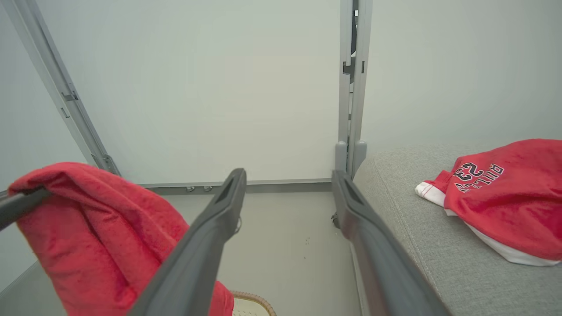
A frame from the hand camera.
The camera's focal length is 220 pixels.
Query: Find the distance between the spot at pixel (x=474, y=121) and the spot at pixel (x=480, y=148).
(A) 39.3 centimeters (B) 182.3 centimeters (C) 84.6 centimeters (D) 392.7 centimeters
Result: A
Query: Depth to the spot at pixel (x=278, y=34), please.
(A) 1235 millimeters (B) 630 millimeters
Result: B
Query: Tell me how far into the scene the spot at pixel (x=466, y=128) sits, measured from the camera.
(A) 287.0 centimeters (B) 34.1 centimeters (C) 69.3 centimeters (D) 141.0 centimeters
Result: C
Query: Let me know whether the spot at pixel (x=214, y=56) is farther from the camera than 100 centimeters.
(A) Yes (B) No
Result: B
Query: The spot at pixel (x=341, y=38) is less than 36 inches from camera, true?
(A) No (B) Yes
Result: B
